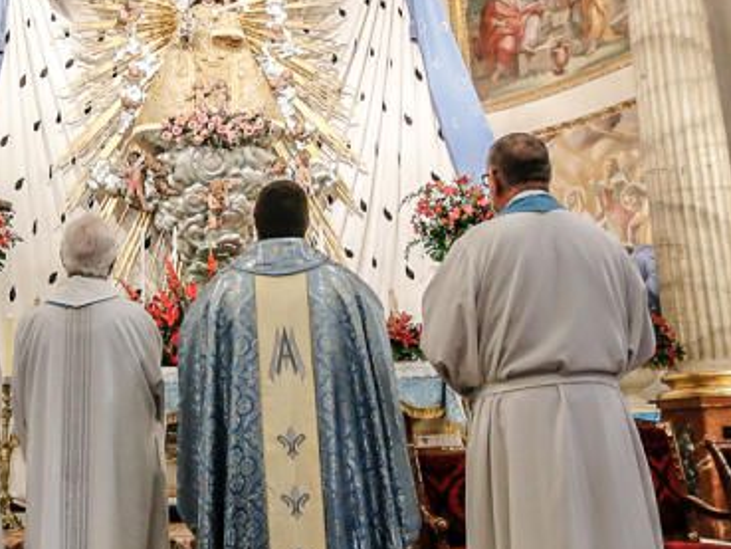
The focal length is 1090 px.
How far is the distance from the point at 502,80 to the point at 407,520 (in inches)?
317

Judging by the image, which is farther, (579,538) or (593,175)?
(593,175)

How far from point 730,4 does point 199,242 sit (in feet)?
14.4

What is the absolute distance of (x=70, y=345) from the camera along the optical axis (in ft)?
9.93

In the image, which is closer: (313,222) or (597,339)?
(597,339)

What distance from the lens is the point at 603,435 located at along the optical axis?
2693mm

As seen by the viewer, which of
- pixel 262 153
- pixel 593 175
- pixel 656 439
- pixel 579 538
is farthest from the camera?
pixel 593 175

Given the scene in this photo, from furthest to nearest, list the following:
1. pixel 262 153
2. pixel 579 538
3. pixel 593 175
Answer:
pixel 593 175, pixel 262 153, pixel 579 538

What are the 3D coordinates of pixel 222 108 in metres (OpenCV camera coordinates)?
(-1.03, -1.19, 7.71)

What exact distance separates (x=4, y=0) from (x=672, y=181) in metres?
5.00

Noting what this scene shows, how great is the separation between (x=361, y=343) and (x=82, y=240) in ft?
2.78

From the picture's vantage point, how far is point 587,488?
2671 millimetres

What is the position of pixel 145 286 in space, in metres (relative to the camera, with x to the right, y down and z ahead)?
(-1.54, 0.08, 7.50)

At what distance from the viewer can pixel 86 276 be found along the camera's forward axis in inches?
122

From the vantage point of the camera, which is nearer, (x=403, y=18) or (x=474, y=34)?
(x=403, y=18)

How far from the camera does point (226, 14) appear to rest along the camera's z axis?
26.2 feet

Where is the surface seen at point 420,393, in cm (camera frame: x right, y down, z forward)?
(28, 64, 628)

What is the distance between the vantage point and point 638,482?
2744 mm

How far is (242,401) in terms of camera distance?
2.98m

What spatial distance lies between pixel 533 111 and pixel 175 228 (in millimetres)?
4230

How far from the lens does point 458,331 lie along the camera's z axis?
2.81 m

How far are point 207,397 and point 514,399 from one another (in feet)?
2.73

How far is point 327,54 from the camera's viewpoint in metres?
8.54
